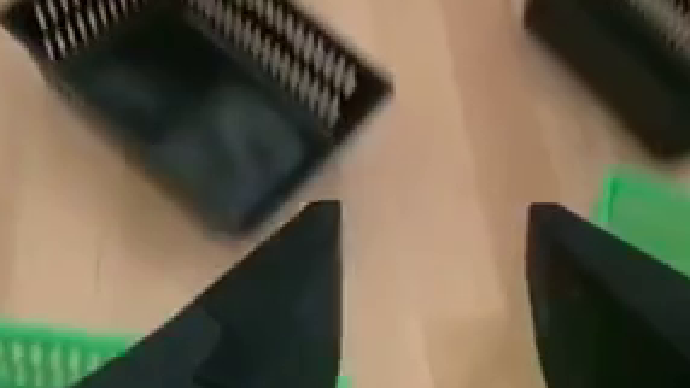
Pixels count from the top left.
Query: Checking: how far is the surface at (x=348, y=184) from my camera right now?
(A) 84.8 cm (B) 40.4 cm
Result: B
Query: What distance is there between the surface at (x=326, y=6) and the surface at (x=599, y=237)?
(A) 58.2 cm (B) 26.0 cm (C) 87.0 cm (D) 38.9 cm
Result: D
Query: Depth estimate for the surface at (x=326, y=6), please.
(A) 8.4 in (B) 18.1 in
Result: B
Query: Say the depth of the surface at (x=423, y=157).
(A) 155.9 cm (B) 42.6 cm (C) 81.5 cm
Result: B
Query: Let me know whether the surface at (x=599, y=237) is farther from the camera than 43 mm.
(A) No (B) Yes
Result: B
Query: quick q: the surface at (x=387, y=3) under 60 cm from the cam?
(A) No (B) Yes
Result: B
